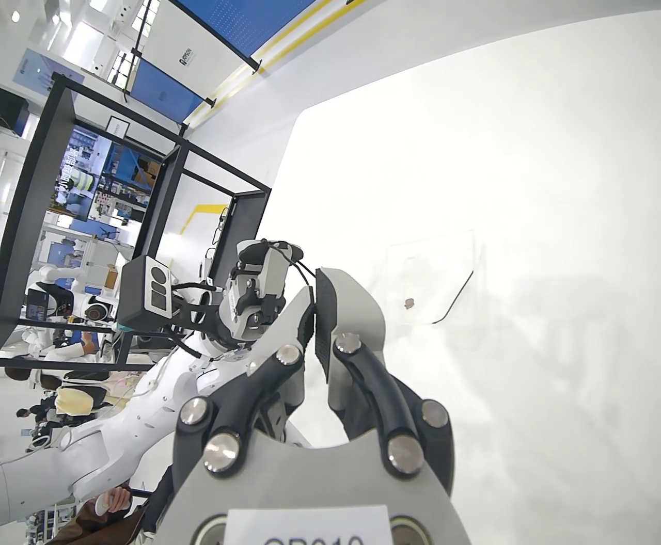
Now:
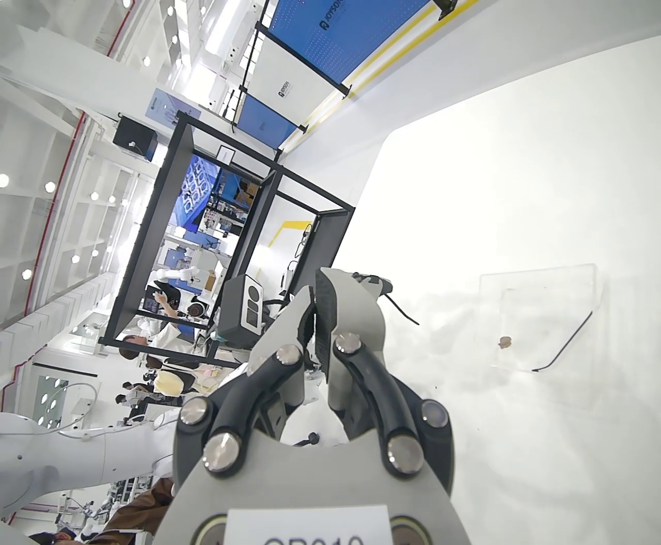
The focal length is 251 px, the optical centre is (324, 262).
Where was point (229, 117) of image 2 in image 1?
[120, 84]
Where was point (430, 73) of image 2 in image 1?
[342, 55]
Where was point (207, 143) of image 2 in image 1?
[93, 113]
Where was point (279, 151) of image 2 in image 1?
[184, 126]
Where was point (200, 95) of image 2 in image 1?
[83, 58]
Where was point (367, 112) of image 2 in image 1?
[281, 90]
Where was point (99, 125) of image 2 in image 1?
out of view
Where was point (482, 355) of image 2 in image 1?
[392, 317]
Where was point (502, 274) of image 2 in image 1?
[405, 244]
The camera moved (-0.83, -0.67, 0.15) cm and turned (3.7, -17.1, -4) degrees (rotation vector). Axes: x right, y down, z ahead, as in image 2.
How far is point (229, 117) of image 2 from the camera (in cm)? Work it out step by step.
Same point in image 1: (120, 84)
Lens distortion: too large to triangulate
Estimated depth ≈ 424.0 cm
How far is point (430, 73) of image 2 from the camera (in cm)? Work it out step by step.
Same point in image 1: (342, 55)
Lens distortion: too large to triangulate
Estimated depth ≈ 166.0 cm
